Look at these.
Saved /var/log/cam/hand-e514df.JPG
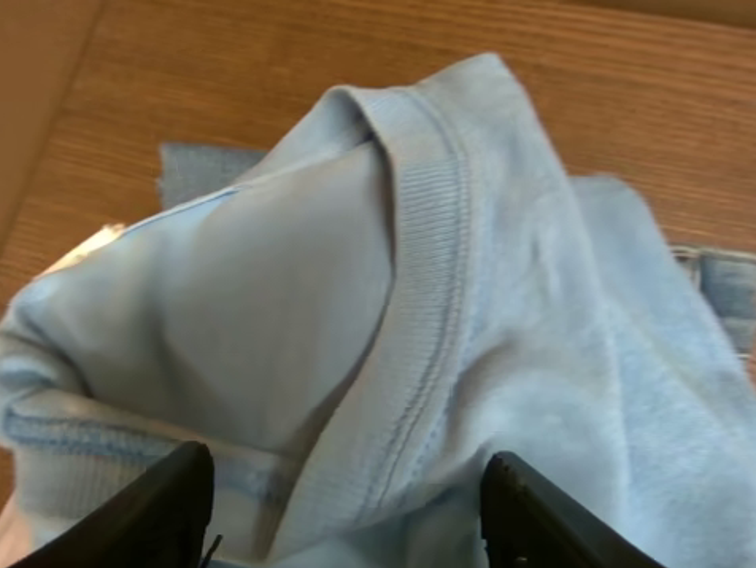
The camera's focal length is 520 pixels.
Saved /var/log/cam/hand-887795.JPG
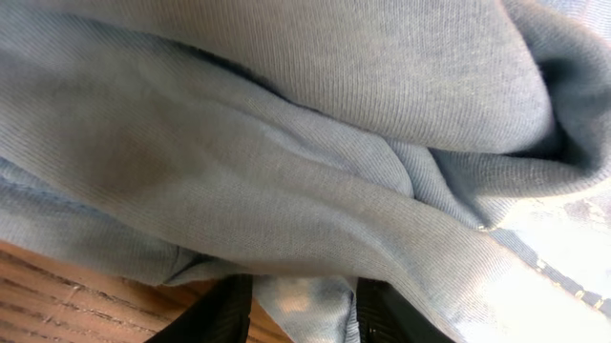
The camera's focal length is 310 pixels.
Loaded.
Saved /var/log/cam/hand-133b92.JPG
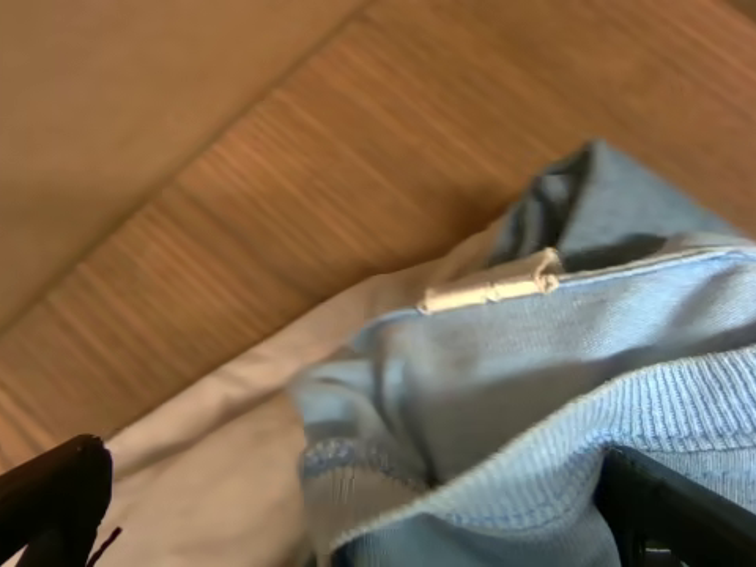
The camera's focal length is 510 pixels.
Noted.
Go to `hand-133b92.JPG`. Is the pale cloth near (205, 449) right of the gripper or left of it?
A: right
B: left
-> B
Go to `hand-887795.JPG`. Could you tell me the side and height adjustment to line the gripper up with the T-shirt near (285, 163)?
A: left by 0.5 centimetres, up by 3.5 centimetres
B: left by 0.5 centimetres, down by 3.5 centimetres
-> A
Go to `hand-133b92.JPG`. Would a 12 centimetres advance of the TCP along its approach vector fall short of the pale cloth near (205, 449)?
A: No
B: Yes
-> A
